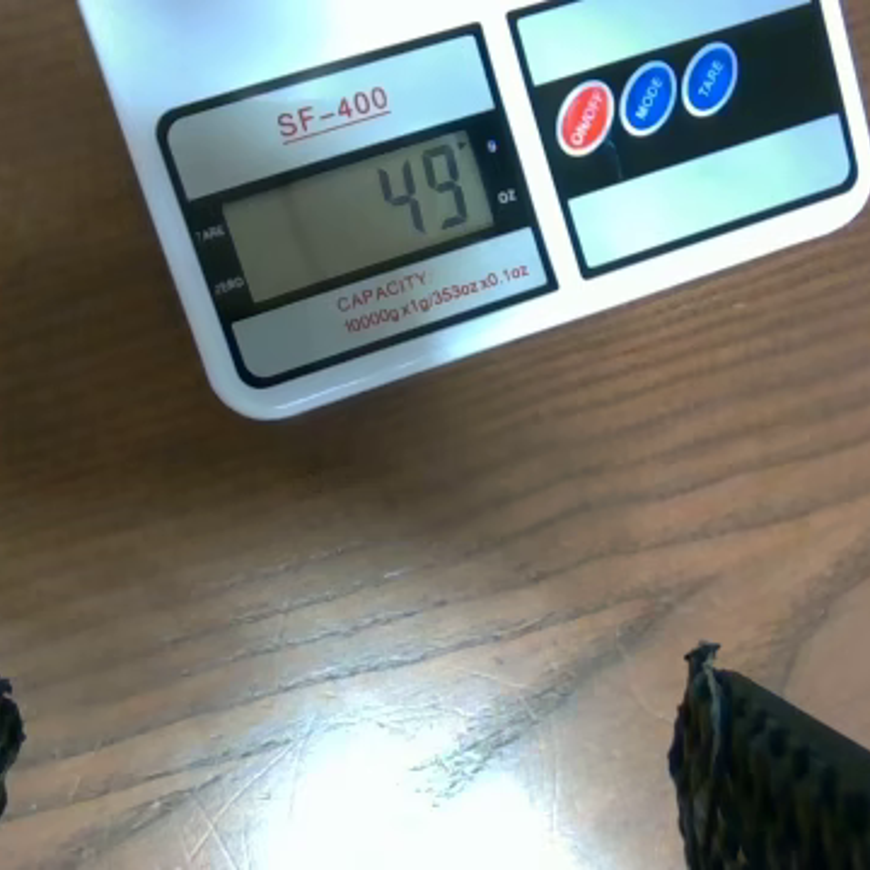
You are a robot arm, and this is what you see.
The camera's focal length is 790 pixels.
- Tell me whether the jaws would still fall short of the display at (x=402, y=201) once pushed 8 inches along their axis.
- Nope.
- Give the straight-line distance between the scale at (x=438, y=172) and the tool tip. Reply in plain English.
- Distance from the fingertips to the scale: 4.2 inches.
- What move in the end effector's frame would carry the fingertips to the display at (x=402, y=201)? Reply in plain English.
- The hand-frame displacement from the fingertips to the display at (x=402, y=201) is 0.4 inches right, 1.8 inches up and 3.5 inches forward.
